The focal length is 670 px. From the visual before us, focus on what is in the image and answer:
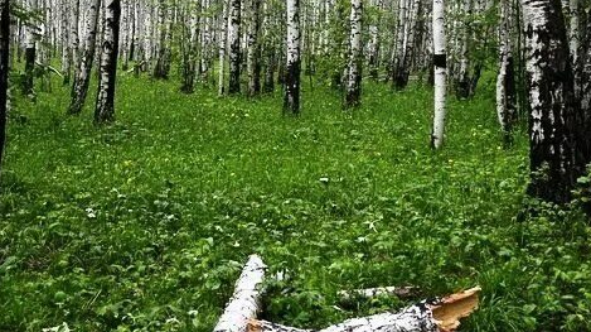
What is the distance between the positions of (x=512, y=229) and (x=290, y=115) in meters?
10.3

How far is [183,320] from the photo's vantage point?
5.28 meters

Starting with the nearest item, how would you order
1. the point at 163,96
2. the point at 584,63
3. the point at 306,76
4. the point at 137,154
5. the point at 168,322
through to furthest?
1. the point at 168,322
2. the point at 584,63
3. the point at 137,154
4. the point at 163,96
5. the point at 306,76

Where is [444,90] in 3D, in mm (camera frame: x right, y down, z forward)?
(2661, -1396, 12320)

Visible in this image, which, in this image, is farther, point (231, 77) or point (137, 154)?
point (231, 77)

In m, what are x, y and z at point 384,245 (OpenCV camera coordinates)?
(0.86, 0.76, 6.85)

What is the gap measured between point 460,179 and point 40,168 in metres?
6.19

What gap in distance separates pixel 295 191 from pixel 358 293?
3643 mm

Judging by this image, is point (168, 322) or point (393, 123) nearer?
point (168, 322)

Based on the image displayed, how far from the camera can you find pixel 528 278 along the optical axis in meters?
6.15

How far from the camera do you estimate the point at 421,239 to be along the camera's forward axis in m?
7.18

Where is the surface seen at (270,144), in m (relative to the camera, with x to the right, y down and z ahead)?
(-0.50, -0.42, 12.69)

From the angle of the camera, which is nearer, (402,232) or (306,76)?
(402,232)

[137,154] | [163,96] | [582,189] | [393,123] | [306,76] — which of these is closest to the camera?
[582,189]

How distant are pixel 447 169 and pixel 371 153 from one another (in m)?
1.90

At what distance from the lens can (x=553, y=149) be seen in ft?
24.9

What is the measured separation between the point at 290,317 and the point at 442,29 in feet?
28.3

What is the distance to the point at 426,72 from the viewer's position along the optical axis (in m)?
31.4

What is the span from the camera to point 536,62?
7.39m

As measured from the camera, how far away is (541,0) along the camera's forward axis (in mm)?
7254

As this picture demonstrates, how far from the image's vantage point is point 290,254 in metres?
6.69

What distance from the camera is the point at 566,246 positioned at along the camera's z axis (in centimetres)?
692

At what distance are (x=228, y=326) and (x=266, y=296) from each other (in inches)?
33.9
